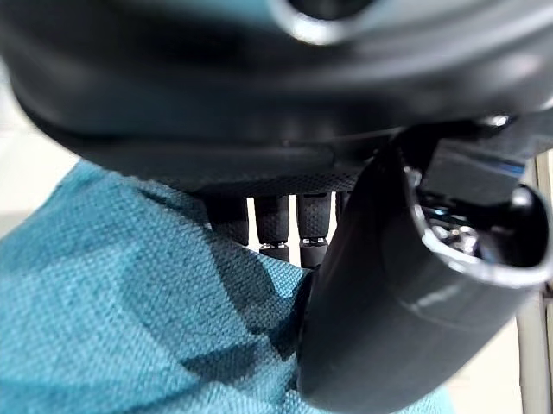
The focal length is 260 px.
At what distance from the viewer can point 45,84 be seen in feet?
0.160

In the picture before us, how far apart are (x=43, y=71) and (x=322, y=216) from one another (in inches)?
4.07

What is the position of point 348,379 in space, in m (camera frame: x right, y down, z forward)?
(0.017, 0.047, 0.076)

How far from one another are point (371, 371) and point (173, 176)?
0.248 ft

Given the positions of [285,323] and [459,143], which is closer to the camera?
[459,143]

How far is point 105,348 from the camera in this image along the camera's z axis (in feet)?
0.231

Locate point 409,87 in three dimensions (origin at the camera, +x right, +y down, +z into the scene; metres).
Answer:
(0.022, -0.024, 0.048)

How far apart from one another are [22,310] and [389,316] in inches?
3.64

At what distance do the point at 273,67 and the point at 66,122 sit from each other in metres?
0.045

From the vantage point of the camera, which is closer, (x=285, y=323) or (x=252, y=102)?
(x=252, y=102)

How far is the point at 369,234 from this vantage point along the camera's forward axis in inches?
2.40

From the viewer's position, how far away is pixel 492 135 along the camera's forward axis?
0.052 meters

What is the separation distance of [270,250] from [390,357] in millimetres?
83

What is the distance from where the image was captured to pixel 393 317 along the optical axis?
61mm

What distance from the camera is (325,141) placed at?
2.37 inches

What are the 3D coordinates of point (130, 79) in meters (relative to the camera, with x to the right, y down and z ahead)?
(-0.028, -0.025, 0.047)

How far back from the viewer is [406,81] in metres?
0.048

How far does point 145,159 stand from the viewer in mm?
63

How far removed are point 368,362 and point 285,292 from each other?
0.031 metres

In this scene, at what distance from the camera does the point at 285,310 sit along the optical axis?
0.278 feet

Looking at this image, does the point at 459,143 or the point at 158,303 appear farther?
the point at 158,303
